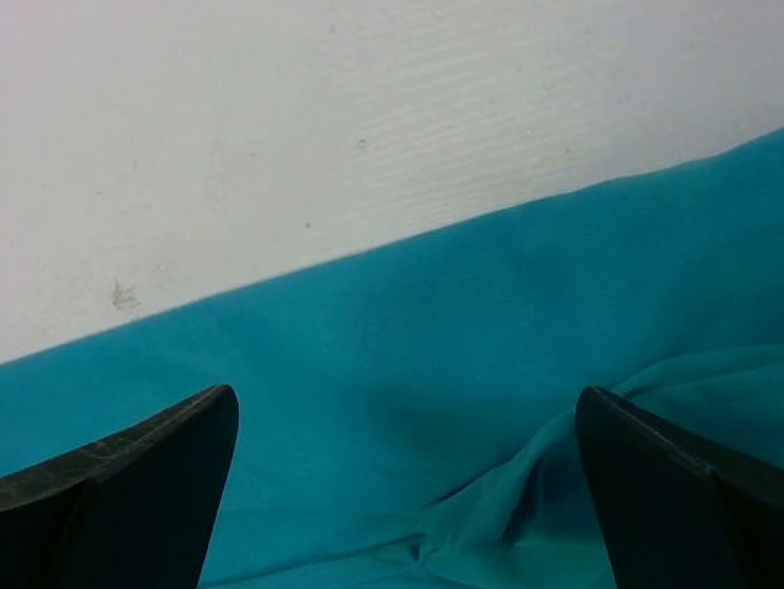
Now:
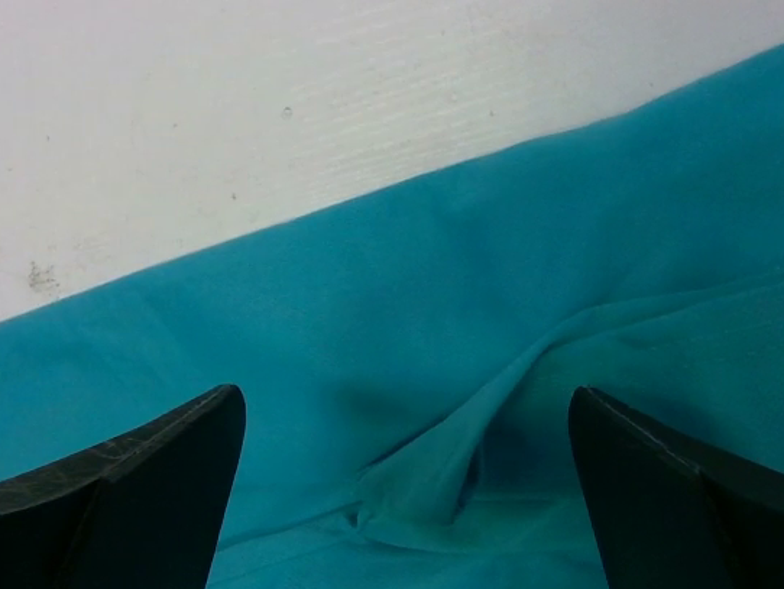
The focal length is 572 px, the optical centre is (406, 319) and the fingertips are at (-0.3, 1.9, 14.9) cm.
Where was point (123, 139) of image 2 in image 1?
[203, 166]
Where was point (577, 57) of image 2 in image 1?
[660, 96]
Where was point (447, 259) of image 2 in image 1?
[519, 297]
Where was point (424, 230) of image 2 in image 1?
[496, 267]
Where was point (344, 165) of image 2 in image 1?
[417, 198]
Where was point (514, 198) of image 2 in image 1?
[589, 239]
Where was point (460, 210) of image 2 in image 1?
[533, 248]
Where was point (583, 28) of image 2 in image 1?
[667, 66]
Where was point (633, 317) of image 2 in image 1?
[713, 367]
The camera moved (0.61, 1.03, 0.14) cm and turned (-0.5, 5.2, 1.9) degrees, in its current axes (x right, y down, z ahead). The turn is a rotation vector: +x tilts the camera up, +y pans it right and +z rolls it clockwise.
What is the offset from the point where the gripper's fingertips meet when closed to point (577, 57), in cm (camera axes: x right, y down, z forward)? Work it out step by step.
Same point in image 1: (660, 96)
Lens distortion: small
With the camera's turn undone = (660, 96) rotated by (0.5, -5.2, -1.9) degrees = (594, 91)
Shift in y = 91 - 57 = 34 px
Pixels from centre = 91 - 319 = -228 px
Depth = (focal length * move down - pixels from centre * move ahead) / shift = (572 * 1.03 - (-228) * 0.14) / 34 = (589.16 - (-31.92)) / 34 = 621.08 / 34 = 18.3 cm
Right of the camera ~ 5.6 cm
Down from the camera ~ -8.5 cm
Offset = (right, down, depth) - fingertips = (5.6, -8.5, 18.3) - (-0.3, 1.9, 14.9) = (5.9, -10.4, 3.4) cm
Between the fingers? no
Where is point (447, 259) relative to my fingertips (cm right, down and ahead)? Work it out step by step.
Same point in image 1: (519, 297)
Lens distortion: small
With the camera's turn undone = (519, 297) rotated by (0.5, -5.2, -1.9) degrees = (465, 289)
Shift in y = 289 - 259 = 30 px
Pixels from centre = 289 - 319 = -30 px
Depth = (focal length * move down - pixels from centre * move ahead) / shift = (572 * 1.03 - (-30) * 0.14) / 30 = (589.16 - (-4.2)) / 30 = 593.36 / 30 = 19.8 cm
Right of the camera = (x - centre x) * depth / focal length = (447 - 406) * 19.8 / 572 = 1.4 cm
Down from the camera = (y - centre y) * depth / focal length = (259 - 319) * 19.8 / 572 = -2.1 cm
Offset = (right, down, depth) - fingertips = (1.4, -2.1, 19.8) - (-0.3, 1.9, 14.9) = (1.7, -4.0, 4.9) cm
Between the fingers? no
